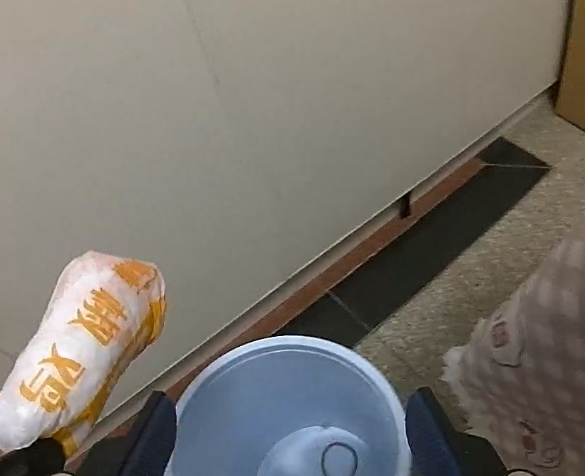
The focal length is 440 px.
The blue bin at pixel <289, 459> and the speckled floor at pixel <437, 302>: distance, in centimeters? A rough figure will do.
The distance is about 37 cm.
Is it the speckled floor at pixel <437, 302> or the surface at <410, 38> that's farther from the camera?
The speckled floor at pixel <437, 302> is deeper.
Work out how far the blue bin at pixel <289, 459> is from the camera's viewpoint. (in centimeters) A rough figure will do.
It's roughly 58 cm from the lens.
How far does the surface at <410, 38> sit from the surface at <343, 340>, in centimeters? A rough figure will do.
I get 50 cm.
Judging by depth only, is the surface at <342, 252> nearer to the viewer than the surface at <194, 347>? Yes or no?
No
